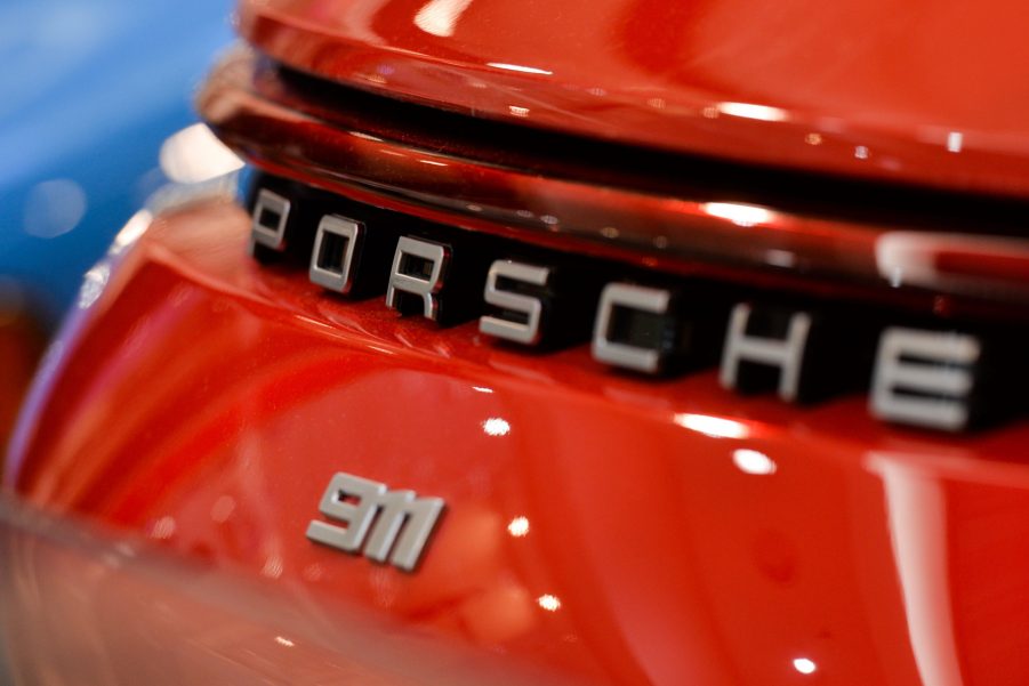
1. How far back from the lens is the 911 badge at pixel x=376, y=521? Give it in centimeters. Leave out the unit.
105.6
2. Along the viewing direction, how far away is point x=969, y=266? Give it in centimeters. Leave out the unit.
90.1
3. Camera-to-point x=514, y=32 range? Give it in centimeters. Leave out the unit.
103.9
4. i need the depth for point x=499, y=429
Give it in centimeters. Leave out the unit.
103.3
